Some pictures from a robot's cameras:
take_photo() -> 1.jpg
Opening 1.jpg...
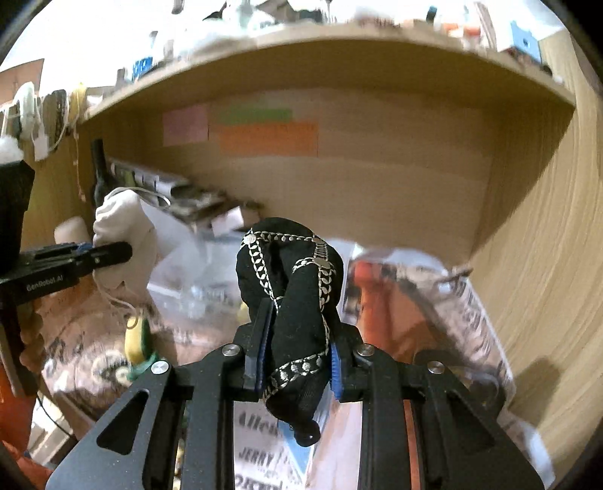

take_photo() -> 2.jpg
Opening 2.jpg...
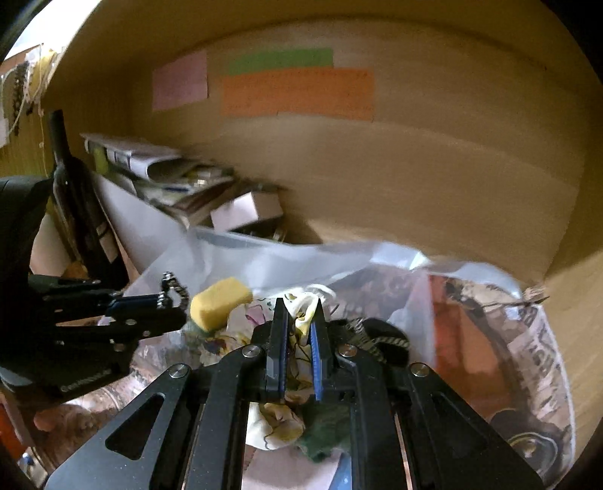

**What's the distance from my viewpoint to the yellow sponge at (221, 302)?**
20.3 centimetres.

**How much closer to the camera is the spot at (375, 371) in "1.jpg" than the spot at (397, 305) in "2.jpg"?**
16.4 centimetres.

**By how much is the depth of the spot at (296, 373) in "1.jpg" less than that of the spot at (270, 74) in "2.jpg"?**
15.3 centimetres.

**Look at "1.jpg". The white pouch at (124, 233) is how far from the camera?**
17.2 centimetres.

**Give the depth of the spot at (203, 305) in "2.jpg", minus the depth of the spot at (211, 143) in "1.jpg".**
-23.6 centimetres.

